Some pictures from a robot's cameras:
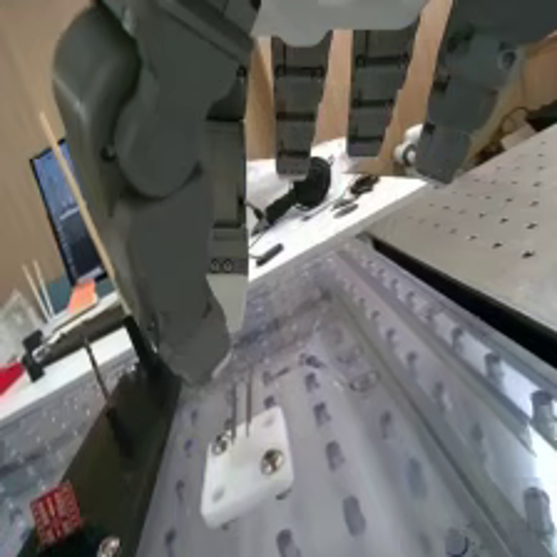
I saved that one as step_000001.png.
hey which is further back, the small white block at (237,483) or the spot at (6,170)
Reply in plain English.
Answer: I think the spot at (6,170).
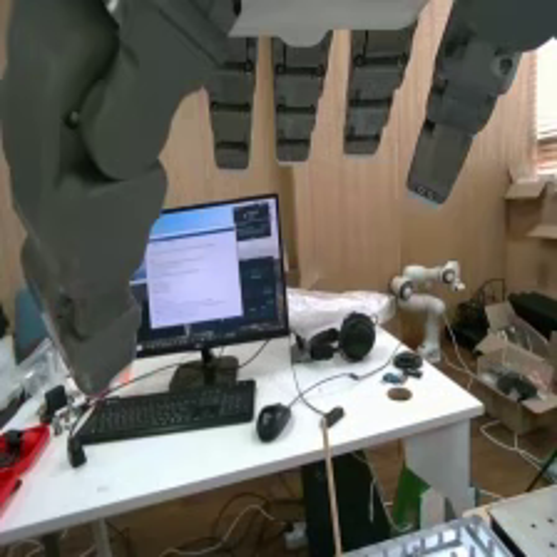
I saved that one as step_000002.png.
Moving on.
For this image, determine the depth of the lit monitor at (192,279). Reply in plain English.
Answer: It's 1018 mm away.
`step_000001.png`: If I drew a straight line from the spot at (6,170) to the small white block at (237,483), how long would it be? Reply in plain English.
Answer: It's about 3219 mm.
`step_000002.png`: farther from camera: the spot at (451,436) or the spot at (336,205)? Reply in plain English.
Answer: Farther: the spot at (336,205)
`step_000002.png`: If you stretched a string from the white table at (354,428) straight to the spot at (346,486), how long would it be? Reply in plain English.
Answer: Somewhere around 319 mm.
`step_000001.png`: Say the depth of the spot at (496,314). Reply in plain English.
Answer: That's 182 mm.
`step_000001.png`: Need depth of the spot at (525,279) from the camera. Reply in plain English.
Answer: The depth is 182 mm.
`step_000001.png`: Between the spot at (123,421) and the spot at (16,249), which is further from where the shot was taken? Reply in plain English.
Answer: That's the spot at (16,249).
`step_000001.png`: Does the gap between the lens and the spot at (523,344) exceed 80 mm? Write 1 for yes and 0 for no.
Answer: 1
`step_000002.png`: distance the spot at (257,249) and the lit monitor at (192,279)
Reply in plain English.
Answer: Straight line: 204 mm.
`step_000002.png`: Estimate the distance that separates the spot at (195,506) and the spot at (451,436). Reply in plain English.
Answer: Looks like 1355 mm.
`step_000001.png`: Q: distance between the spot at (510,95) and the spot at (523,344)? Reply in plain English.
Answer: That's roughly 3281 mm.
